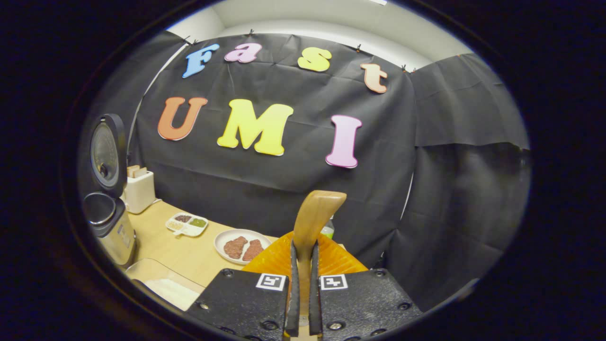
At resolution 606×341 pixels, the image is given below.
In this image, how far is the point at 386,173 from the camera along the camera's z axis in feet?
2.411

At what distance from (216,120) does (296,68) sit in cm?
56.5

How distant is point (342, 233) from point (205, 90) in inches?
47.41

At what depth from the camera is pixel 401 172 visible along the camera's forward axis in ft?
2.389

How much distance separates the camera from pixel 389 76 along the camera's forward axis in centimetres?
71.4

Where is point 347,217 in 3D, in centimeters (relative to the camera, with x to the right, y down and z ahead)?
(23.2, 25.9, 74.4)

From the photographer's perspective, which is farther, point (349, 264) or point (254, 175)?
point (254, 175)

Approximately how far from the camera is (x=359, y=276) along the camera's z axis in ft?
0.200

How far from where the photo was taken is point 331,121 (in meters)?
0.722

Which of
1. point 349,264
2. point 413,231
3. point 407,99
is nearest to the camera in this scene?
point 349,264

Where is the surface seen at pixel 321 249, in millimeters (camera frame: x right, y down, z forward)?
(14, 69, 108)

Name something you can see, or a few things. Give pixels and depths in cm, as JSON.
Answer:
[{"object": "wooden spoon", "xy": [313, 215], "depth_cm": 10.8}]

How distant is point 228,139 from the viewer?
68.3cm

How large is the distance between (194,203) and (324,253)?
0.859 meters

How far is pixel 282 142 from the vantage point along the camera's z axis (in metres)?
0.718

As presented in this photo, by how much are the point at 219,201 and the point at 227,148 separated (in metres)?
0.322

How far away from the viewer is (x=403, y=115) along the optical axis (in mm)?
722
